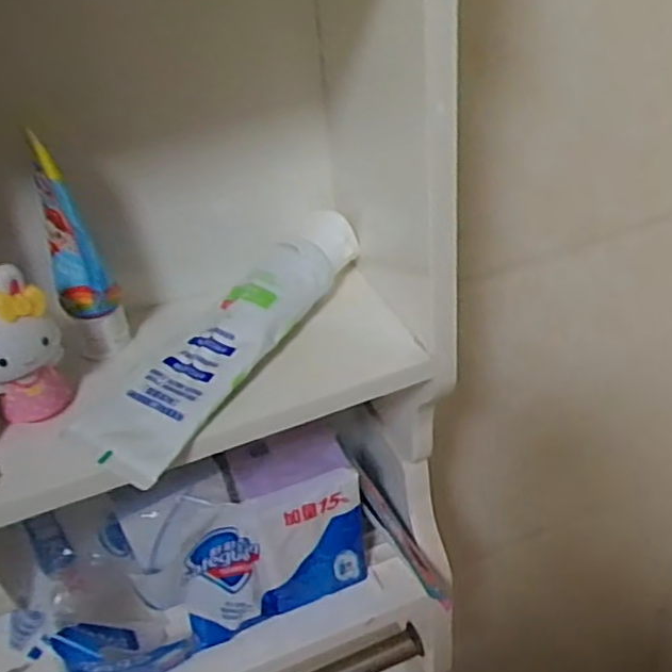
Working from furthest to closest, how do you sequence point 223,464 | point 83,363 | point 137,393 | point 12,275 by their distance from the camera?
point 223,464 → point 83,363 → point 137,393 → point 12,275

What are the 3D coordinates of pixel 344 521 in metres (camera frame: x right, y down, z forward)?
(0.005, 0.106, 0.423)

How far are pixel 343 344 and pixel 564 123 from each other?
0.732 ft

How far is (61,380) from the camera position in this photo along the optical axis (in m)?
0.336

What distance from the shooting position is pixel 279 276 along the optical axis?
351 mm

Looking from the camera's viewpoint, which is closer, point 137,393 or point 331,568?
point 137,393

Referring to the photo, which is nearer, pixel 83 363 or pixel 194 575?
pixel 83 363

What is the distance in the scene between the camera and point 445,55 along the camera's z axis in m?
0.257

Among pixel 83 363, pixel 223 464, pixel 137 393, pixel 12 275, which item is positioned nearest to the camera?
pixel 12 275

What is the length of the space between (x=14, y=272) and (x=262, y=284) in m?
0.108

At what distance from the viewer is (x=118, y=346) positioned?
34.8 cm

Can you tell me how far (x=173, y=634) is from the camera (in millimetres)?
461

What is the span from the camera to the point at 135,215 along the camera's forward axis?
34.8 cm

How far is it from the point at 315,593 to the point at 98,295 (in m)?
0.220

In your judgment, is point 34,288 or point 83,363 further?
point 83,363

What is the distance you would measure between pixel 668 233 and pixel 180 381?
0.387 metres

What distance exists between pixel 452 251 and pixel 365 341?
0.209 ft

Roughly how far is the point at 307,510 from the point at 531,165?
9.89 inches

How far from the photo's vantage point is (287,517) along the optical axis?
0.393 meters

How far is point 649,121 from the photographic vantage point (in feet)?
1.548

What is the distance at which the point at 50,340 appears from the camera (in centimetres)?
30.8

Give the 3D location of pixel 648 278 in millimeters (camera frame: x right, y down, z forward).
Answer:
(235, -43, 558)

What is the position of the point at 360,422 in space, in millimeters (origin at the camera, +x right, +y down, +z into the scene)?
(16, 57, 486)
